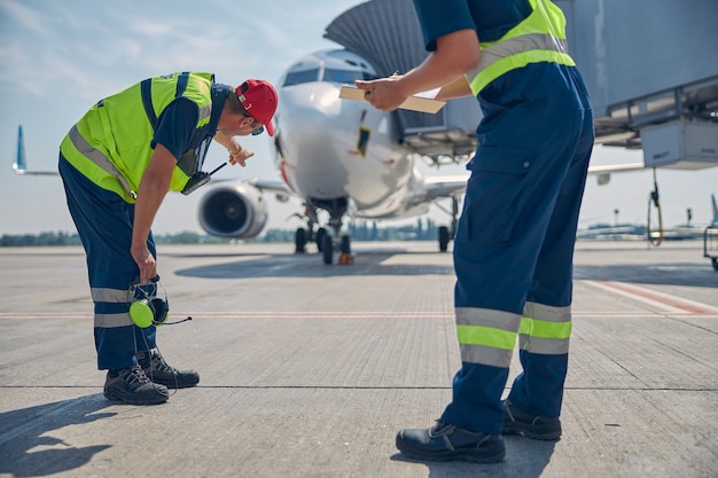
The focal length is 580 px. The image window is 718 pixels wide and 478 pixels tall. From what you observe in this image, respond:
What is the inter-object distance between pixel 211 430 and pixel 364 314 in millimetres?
3079

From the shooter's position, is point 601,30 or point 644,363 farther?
point 601,30

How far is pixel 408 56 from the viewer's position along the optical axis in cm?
1312

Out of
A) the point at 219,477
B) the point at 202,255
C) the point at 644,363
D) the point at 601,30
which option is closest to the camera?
the point at 219,477

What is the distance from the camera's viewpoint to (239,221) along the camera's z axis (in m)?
17.4

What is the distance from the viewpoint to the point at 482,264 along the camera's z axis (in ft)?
6.03

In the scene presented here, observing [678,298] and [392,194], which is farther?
[392,194]

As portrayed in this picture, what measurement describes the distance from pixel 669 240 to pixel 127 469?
151 ft

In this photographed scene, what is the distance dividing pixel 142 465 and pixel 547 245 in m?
1.55

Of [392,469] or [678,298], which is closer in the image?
[392,469]

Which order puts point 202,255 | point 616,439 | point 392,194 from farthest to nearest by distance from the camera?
point 202,255
point 392,194
point 616,439

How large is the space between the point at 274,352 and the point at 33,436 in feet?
5.20

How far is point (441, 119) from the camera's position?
1323cm

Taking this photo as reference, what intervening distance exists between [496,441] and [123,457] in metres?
1.16

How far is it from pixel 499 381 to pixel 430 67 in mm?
1014

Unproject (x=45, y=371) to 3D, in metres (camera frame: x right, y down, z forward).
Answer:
(-1.63, 0.69, 3.03)

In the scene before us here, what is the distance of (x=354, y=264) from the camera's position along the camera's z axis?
1316 centimetres

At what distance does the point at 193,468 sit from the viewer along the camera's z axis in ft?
5.61

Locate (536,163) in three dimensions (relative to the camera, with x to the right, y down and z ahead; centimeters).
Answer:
(56, -24, 184)

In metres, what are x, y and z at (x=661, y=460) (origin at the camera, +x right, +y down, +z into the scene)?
(0.91, 0.66, 1.75)

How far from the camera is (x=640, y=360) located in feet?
10.2

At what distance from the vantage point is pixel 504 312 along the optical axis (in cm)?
183

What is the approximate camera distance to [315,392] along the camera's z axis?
2.57 metres
